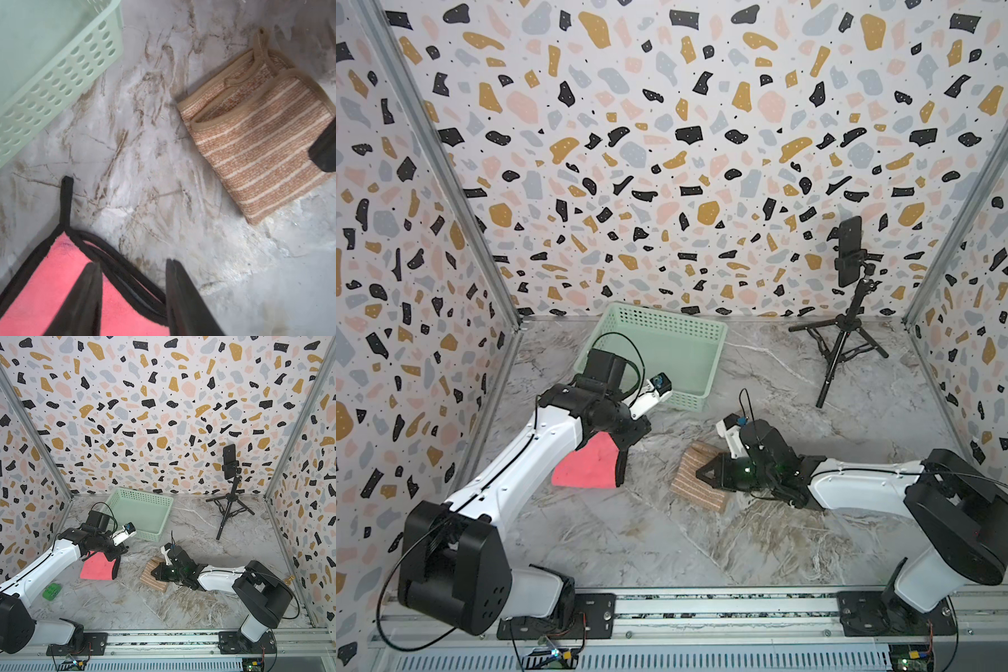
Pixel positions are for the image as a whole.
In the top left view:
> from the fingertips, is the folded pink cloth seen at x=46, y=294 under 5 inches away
No
